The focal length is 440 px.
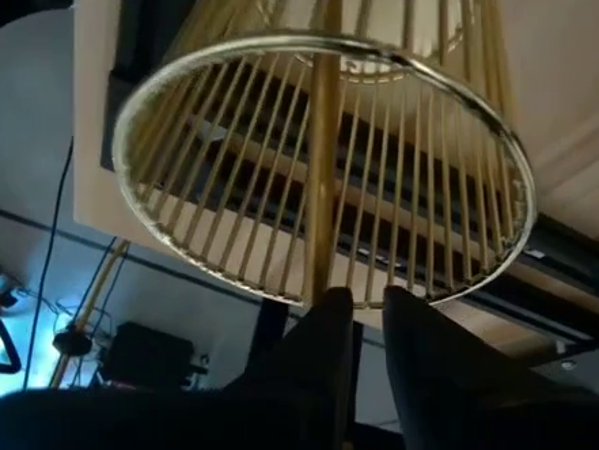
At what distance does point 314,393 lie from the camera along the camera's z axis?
5.7 centimetres

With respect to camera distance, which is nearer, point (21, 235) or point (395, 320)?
point (395, 320)

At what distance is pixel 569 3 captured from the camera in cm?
13.6

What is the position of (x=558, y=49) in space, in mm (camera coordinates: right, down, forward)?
(92, -62, 149)

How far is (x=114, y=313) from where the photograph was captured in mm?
2761

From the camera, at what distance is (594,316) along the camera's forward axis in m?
0.28

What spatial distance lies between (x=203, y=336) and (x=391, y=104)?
2.81 metres

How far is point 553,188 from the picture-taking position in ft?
0.67

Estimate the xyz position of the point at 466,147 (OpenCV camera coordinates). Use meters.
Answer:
(0.074, -0.034, 0.190)

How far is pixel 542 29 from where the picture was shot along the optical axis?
0.14 metres

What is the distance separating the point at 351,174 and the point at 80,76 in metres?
0.12

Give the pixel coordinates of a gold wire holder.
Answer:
(318, 174)

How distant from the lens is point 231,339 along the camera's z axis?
276.3 centimetres

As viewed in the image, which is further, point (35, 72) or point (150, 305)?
point (150, 305)

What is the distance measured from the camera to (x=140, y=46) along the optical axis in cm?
15.9

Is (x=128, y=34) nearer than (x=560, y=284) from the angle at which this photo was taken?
Yes

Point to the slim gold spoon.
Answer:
[323,146]

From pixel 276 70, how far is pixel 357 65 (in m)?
0.03

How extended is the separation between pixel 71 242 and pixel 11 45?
114.1cm
